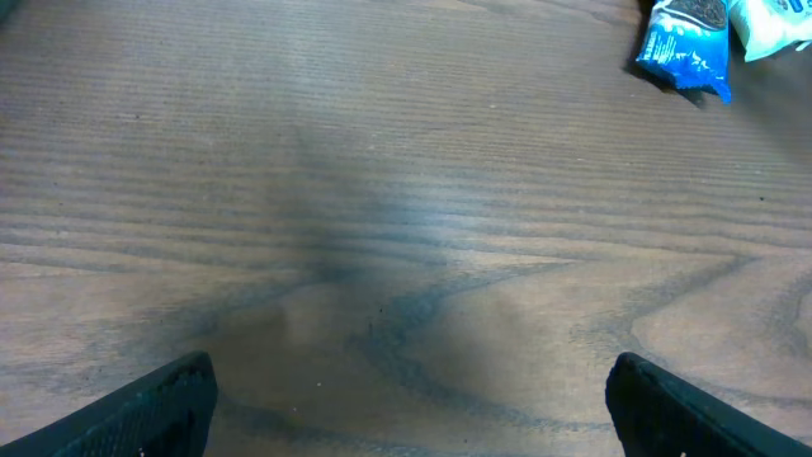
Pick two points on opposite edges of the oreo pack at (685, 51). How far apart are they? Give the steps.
Real size ≈ 5.6 cm
Edge pixels: (641, 51), (728, 51)
Size in pixels = 728 − 641 = 87 px
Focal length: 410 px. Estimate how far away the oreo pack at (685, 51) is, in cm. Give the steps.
Distance = focal length × real size / size in pixels = 410 × 5.6 / 87 = 26.4 cm
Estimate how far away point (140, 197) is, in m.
0.185
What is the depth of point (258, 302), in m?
0.174
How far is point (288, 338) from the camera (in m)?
0.170
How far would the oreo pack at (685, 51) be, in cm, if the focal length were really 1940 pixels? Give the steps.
Distance = focal length × real size / size in pixels = 1940 × 5.6 / 87 = 124.9 cm
